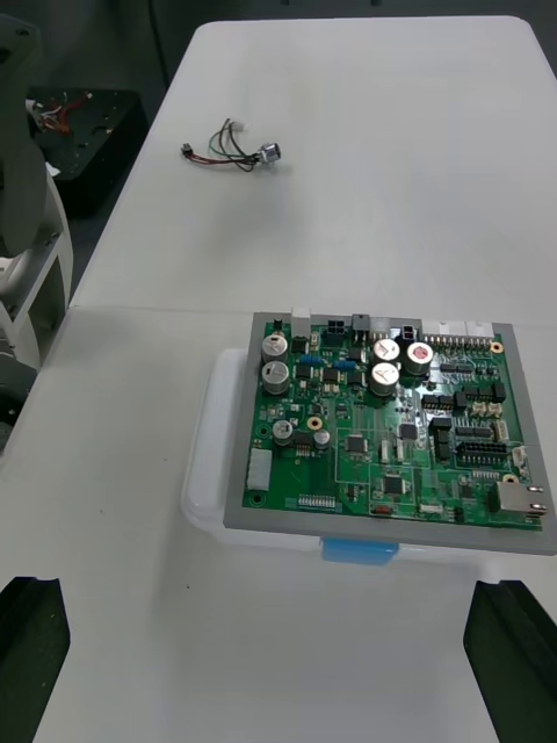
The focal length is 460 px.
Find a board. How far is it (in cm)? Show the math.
Position in the image: (458, 439)
Edges: (254, 407), (521, 430)
Size in the image = sqrt((521 - 254)^2 + (430 - 407)^2) = 268 px
Real size ≈ 17.2 cm
Depth = focal length * real size / size in the image = 460 * 17.2 / 268 = 29.5 cm
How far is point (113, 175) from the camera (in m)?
1.895
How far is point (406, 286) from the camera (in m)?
0.555
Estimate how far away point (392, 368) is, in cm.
30.0
